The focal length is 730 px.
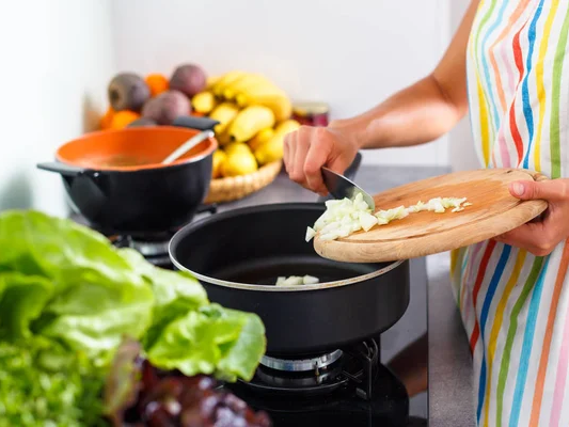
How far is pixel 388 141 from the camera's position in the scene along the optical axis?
1304mm

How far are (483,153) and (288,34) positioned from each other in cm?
80

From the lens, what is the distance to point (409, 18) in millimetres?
1792

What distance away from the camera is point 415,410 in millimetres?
871

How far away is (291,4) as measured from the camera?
1.80 metres

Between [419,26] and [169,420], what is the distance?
4.95 feet

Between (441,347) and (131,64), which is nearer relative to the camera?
(441,347)

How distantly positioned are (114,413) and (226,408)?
3.1 inches

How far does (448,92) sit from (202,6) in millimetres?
755

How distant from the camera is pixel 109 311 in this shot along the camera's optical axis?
0.48 meters

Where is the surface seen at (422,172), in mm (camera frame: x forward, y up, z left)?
(1814, 102, -342)

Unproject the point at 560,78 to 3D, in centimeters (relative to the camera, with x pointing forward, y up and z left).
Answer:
(96, 18, -36)

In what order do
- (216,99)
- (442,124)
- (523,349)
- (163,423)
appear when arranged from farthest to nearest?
(216,99)
(442,124)
(523,349)
(163,423)

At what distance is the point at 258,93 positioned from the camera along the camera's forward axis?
1.70m

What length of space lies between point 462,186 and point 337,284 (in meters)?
0.30

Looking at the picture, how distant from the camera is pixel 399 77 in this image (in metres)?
1.83

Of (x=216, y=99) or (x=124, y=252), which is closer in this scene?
(x=124, y=252)

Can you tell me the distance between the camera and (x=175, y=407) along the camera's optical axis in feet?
1.55

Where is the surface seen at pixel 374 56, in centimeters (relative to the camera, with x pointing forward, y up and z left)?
(182, 39, -22)

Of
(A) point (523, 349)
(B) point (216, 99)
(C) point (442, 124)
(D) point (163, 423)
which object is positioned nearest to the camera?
(D) point (163, 423)

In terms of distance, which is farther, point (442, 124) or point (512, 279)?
point (442, 124)

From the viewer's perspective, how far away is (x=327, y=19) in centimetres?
180

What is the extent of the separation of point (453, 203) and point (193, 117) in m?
0.68
